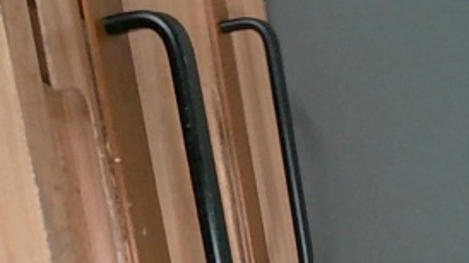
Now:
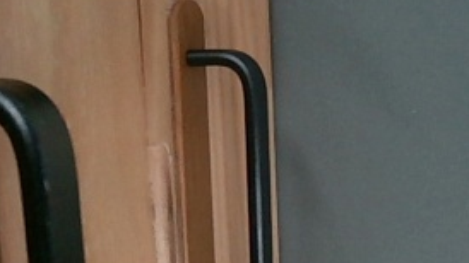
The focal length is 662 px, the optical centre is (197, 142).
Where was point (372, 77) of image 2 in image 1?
[349, 39]
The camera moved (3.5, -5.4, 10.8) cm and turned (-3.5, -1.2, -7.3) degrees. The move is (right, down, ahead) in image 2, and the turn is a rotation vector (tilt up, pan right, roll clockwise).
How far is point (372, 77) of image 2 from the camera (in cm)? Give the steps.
Same point in image 1: (349, 39)
Lens distortion: small
Corrected for the turn = (349, 39) rotated by (3.5, 1.2, 7.3) degrees = (380, 18)
Parallax in y = 18 − 77 = -59 px
Pixels from centre = 18 − 142 = -124 px
Depth = (focal length × move down − pixels from centre × move ahead) ÷ parallax = (662 × (-5.4) − (-124) × 10.8) ÷ (-59) = (-3574.8 − (-1339.2)) ÷ (-59) = -2235.6 ÷ (-59) = 37.9 cm
